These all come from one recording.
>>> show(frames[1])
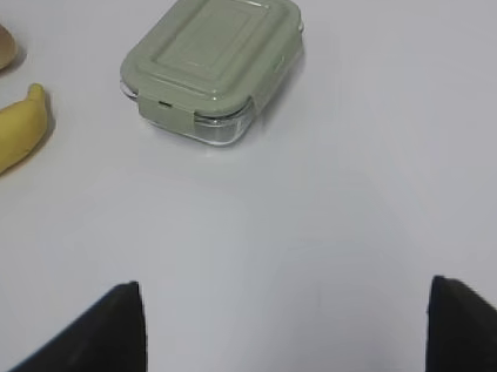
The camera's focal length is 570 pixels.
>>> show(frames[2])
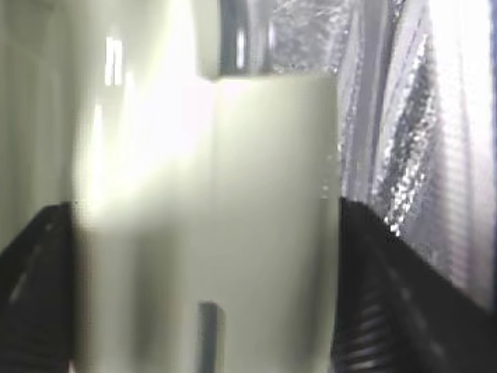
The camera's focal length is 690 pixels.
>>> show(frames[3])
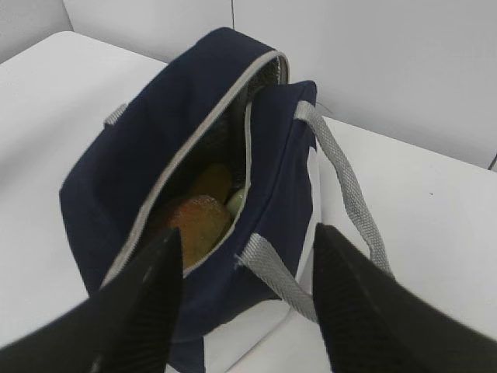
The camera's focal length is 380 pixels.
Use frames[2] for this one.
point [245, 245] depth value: 9 centimeters.
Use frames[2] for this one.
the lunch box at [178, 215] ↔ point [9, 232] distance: 7 centimeters.
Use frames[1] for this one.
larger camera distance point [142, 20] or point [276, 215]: Point [142, 20].
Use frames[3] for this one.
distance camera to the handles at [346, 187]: 28 centimeters.
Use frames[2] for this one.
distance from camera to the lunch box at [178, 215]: 9 centimeters.
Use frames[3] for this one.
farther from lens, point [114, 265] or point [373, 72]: Point [373, 72].
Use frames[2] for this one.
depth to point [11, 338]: 8 centimeters.
